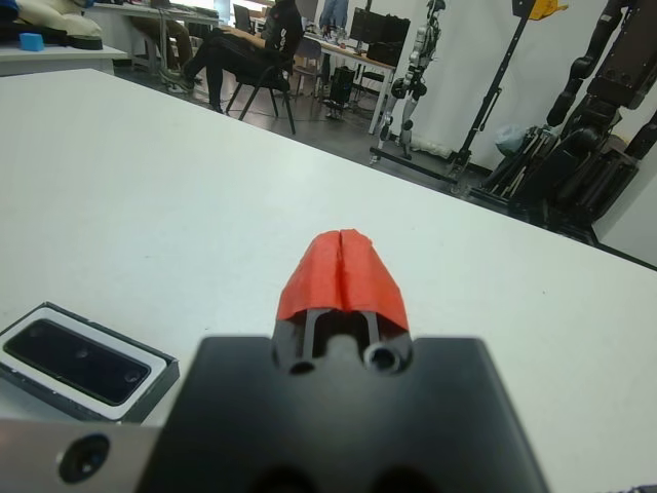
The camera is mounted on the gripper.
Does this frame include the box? yep
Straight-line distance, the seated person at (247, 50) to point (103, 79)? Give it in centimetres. 219.4 cm
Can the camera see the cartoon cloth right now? nope
